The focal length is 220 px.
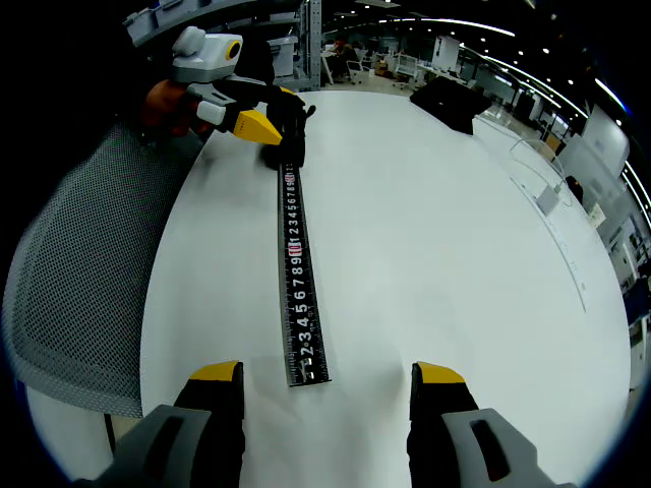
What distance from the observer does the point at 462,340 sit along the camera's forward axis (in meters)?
0.14

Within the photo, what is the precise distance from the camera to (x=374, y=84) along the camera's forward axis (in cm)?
291.6

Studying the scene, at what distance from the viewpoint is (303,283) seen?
150 millimetres

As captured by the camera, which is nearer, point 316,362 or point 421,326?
point 316,362

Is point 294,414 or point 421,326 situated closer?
point 294,414

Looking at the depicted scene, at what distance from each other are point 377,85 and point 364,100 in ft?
12.22

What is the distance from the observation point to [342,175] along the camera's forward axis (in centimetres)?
23.9

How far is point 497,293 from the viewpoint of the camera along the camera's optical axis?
16.1 cm

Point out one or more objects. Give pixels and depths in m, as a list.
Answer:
- blade (293, 254): 0.163 m

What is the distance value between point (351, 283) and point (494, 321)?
141 mm

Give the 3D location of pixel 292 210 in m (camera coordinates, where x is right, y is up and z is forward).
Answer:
(-0.031, 0.043, 0.190)

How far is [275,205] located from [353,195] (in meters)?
0.08

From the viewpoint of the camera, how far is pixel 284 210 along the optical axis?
189 millimetres

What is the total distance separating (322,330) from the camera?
0.477 feet

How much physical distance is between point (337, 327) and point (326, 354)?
0.068 feet

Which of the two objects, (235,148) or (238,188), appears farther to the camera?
(235,148)

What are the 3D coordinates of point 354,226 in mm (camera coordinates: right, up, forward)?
(25, 30, 197)

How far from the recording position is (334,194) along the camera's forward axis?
0.22 meters
